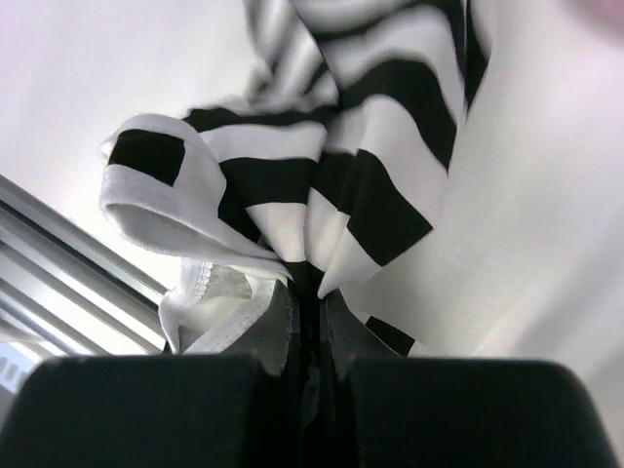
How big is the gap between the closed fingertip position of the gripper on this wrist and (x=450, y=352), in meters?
0.150

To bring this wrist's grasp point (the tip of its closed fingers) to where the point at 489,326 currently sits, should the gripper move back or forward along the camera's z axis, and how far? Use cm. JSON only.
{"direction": "forward", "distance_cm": 9.6}

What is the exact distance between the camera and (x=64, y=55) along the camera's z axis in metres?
0.267

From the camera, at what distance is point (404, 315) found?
0.834 feet

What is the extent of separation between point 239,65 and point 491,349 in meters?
0.248

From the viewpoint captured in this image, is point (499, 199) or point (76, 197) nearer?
point (499, 199)

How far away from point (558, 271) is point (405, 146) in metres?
0.154

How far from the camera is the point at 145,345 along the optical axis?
0.294 meters

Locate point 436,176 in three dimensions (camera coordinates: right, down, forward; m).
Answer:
(0.049, -0.025, 0.156)

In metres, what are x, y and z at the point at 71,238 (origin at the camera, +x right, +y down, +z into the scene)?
(-0.189, 0.000, 0.293)

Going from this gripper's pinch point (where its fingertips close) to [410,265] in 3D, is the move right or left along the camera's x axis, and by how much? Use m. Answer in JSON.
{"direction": "right", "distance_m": 0.064}

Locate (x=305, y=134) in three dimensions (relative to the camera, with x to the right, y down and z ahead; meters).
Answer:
(-0.004, -0.044, 0.160)

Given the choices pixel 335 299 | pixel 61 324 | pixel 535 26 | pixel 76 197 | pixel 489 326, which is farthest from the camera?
pixel 61 324

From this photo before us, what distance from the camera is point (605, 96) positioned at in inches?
8.39

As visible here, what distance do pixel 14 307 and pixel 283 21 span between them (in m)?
0.307

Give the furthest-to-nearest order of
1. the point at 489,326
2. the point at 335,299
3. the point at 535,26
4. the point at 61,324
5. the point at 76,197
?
the point at 61,324 → the point at 76,197 → the point at 489,326 → the point at 535,26 → the point at 335,299

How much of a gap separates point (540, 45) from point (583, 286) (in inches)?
5.70

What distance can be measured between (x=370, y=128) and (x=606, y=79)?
16.4 cm

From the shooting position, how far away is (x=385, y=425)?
36mm

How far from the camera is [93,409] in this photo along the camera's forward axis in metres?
0.031

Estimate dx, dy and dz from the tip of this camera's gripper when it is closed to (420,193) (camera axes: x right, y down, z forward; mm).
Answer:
(43, -37, 3)

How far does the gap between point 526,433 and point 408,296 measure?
227mm

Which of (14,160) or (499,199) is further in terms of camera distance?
(14,160)

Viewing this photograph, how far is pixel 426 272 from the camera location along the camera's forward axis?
9.73 inches

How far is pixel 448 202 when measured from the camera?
238 millimetres

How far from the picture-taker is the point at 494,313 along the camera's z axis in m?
0.244

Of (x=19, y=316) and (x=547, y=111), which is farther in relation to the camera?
(x=19, y=316)
